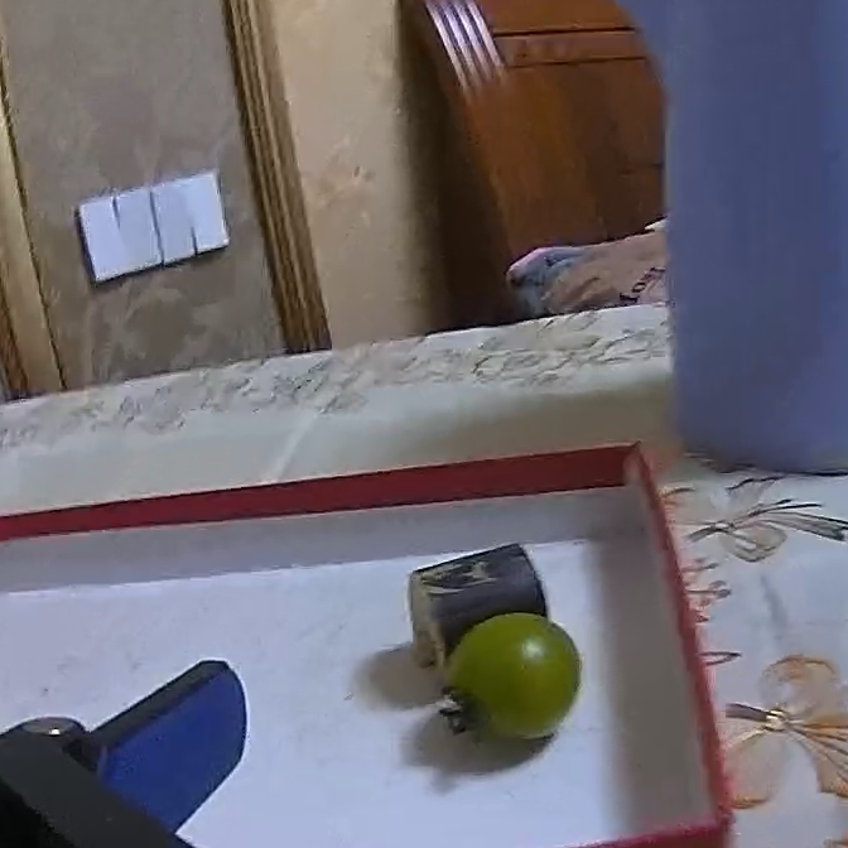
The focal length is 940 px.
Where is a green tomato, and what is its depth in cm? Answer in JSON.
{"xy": [514, 669], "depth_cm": 22.9}
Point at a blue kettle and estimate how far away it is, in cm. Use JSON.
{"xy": [837, 276], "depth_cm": 35.8}
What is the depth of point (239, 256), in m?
1.074
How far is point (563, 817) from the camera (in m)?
0.213
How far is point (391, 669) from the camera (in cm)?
28.0
